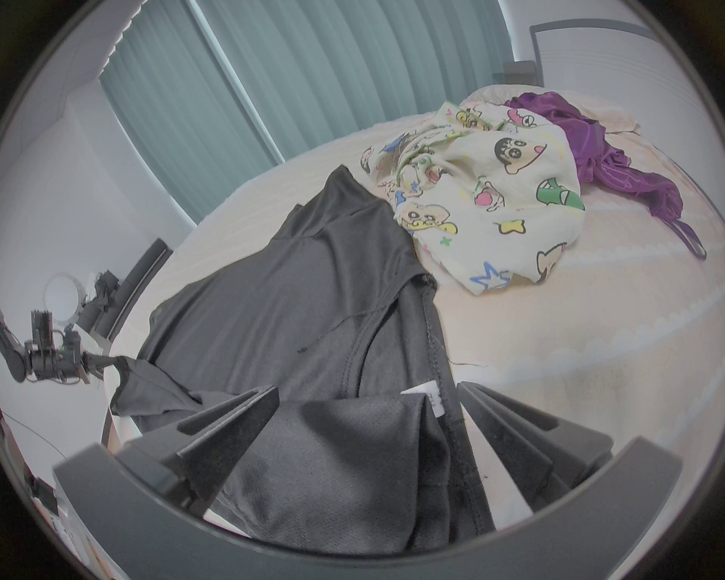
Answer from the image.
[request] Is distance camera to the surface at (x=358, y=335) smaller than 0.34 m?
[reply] Yes
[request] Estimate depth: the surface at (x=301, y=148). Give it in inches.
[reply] The camera is 48.8 in from the surface at (x=301, y=148).
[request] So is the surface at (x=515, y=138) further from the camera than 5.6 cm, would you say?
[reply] Yes
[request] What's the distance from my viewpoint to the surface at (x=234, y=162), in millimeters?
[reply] The depth is 1328 mm.
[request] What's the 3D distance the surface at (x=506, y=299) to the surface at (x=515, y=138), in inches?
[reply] They're about 6.0 in apart.
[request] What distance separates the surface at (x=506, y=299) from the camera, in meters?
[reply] 0.119 m from the camera.
